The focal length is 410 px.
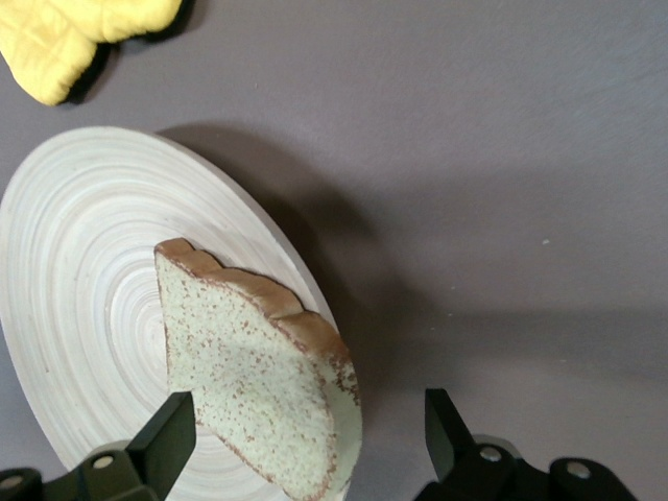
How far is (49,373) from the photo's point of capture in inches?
12.66

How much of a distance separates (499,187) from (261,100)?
13.4 cm

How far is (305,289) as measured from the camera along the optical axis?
0.610 feet

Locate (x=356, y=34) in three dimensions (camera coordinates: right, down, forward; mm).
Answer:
(10, -105, 194)

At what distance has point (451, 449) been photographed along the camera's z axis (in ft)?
0.376

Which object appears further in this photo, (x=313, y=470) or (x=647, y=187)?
(x=313, y=470)

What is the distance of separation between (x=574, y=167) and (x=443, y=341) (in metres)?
0.103

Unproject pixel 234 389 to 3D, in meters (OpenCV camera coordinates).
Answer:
(-0.055, 0.075, 0.218)

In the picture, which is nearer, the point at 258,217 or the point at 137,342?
the point at 258,217

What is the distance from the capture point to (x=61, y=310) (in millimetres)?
308

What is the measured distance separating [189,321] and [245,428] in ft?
0.220

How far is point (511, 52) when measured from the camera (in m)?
0.169

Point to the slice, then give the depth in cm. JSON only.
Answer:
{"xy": [262, 387], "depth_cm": 20.2}

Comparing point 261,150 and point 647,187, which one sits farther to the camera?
point 261,150

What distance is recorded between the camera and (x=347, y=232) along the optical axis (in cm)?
21.9

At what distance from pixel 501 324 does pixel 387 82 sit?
12.9cm

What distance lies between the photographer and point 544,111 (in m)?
0.169

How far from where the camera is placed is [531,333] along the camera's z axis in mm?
191
